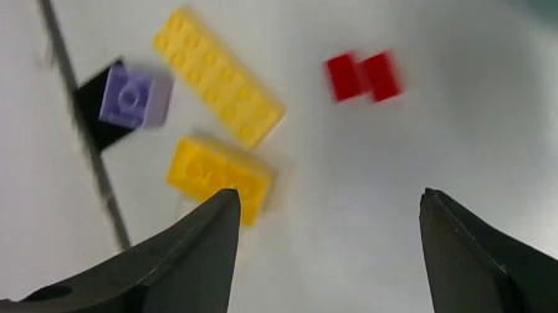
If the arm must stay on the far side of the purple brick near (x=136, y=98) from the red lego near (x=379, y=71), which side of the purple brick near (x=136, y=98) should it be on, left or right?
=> left
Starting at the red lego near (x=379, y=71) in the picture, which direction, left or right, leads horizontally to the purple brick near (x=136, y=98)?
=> left
